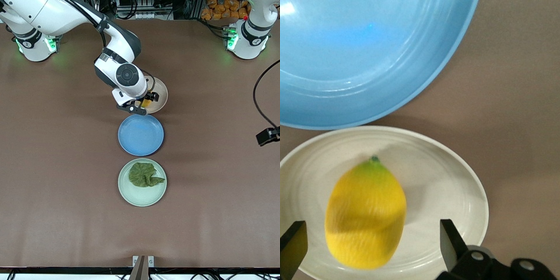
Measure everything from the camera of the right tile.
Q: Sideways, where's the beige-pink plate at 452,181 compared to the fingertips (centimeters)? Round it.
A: Right: 6 centimeters
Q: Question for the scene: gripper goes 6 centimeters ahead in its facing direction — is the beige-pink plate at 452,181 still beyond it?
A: Nope
